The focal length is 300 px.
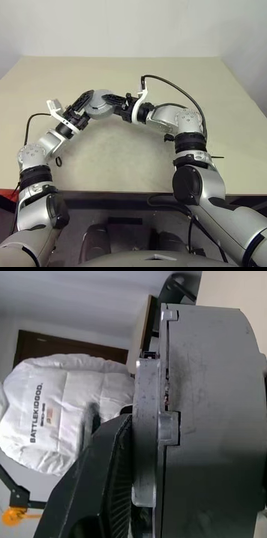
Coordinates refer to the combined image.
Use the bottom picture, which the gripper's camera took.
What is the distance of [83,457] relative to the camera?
73 mm

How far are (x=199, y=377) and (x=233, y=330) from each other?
0.79 inches

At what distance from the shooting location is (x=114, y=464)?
6.9 centimetres

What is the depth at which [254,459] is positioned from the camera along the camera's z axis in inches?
2.92

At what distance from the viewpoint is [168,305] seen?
0.095 m

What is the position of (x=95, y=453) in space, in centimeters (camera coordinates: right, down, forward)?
(-0.9, 1.2, 7.3)

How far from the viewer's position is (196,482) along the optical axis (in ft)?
0.253

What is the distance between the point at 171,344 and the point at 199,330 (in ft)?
0.035

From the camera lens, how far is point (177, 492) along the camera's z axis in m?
0.077

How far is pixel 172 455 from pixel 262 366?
3.5 cm

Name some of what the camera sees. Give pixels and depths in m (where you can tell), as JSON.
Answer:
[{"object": "dark door", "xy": [64, 347]}, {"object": "white padded jacket", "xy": [64, 413]}, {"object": "lid", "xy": [147, 435], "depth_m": 0.083}, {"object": "motor housing", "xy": [209, 435], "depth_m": 0.077}]

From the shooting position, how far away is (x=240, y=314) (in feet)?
0.296

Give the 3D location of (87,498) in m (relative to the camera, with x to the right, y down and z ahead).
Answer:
(-0.009, 0.019, 0.062)

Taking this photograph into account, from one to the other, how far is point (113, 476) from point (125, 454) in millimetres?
12

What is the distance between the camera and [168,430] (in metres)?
0.078
